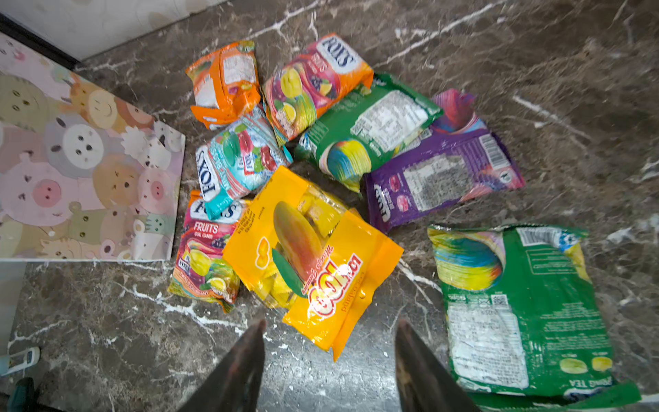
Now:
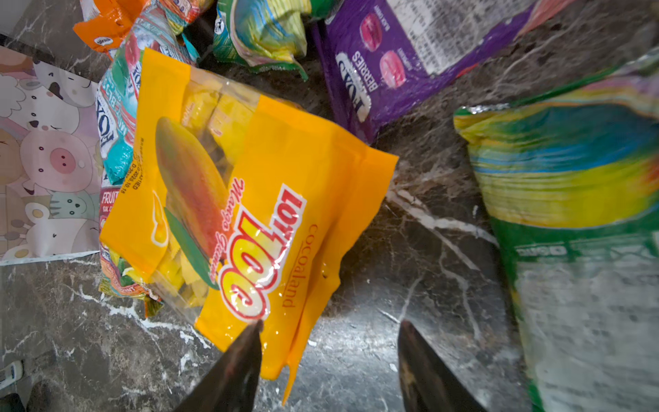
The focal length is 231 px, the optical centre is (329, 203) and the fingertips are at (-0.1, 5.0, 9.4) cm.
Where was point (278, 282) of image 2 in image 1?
[342, 297]
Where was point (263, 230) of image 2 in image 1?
[339, 272]
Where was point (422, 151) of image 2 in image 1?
[410, 239]
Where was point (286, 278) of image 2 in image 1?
[346, 296]
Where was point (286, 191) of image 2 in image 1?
[354, 255]
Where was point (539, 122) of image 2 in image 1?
[461, 242]
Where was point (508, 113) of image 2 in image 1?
[450, 234]
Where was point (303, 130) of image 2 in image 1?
[366, 231]
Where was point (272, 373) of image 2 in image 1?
[326, 347]
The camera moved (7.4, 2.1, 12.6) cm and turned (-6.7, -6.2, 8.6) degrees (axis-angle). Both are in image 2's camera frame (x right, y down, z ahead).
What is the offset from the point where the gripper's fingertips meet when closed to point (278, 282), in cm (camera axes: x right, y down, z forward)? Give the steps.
In image 1: (342, 297)
Lens distortion: small
Corrected for the turn = (342, 297) rotated by (6.7, 6.2, -8.6) degrees = (378, 263)
Parallax in x = 378 − 278 = 100 px
Pixels from centre = 378 − 329 = 49 px
Depth = (focal length × move right − pixels from centre × move ahead) / parallax = (231 × 7.4 − 49 × 12.6) / 100 = (1709.4 − 617.4) / 100 = 1092 / 100 = 10.9 cm
Right of the camera ≈ -2.4 cm
Down from the camera ≈ 3.5 cm
From the fingertips = (right, down, depth) − fingertips = (-2.4, 3.5, 10.9) − (-0.1, 5.0, 9.4) = (-2.3, -1.5, 1.5) cm
Would closing now pinch that exact spot? no
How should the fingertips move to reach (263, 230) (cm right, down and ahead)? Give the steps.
In image 1: (339, 272)
Lens distortion: small
Corrected for the turn = (339, 272) rotated by (6.7, 6.2, -8.6) degrees = (372, 240)
Parallax in x = 372 − 263 = 109 px
Pixels from centre = 372 − 329 = 43 px
Depth = (focal length × move right − pixels from centre × move ahead) / parallax = (231 × 7.4 − 43 × 12.6) / 109 = (1709.4 − 541.8) / 109 = 1167.6 / 109 = 10.7 cm
Right of the camera = (x − centre x) × depth / focal length = (263 − 329) × 10.7 / 231 = -3.1 cm
Down from the camera = (y − centre y) × depth / focal length = (230 − 203) × 10.7 / 231 = 1.3 cm
From the fingertips = (right, down, depth) − fingertips = (-3.1, 1.3, 10.7) − (-0.1, 5.0, 9.4) = (-3.0, -3.7, 1.3) cm
Would closing now pinch that exact spot? no
